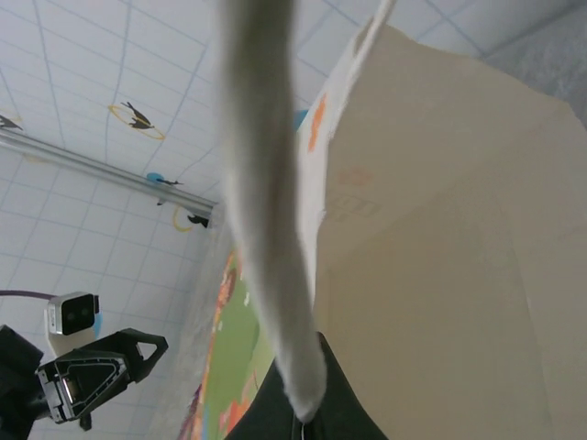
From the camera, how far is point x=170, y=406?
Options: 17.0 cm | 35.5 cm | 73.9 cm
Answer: 73.9 cm
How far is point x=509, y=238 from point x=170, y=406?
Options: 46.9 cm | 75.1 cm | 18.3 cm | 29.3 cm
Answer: 75.1 cm
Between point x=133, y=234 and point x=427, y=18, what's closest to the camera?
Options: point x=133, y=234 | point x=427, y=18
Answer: point x=427, y=18
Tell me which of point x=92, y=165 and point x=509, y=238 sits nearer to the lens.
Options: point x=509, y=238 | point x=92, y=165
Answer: point x=509, y=238
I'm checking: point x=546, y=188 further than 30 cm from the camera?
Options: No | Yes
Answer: No
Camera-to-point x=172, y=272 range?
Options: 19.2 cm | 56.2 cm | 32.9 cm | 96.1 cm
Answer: 96.1 cm
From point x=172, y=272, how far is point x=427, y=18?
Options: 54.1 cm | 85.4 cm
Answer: 85.4 cm
